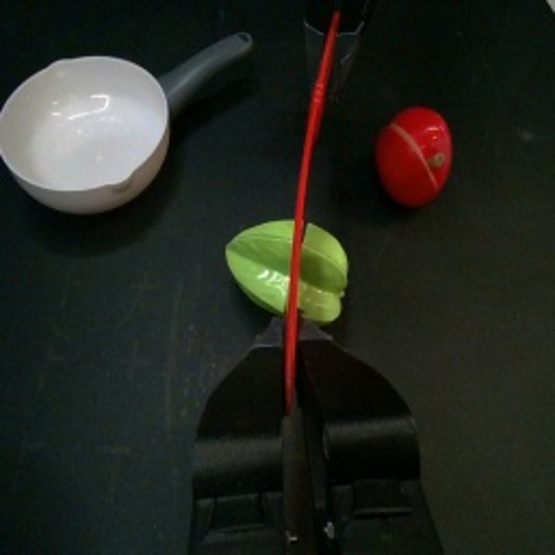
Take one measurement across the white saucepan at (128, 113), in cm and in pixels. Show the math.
True size ≈ 9.8 cm
Endpoints: (120, 59), (140, 192)
Size in pixels = √((140 - 120)² + (192 - 59)²) = 134 px
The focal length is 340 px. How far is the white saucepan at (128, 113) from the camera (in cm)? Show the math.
Depth = focal length × true size / size in pixels = 340 × 9.8 / 134 = 24.9 cm
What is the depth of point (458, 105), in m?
0.315
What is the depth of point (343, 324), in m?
0.222
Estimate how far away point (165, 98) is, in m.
0.261
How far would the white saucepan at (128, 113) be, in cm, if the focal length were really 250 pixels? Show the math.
Depth = focal length × true size / size in pixels = 250 × 9.8 / 134 = 18.3 cm
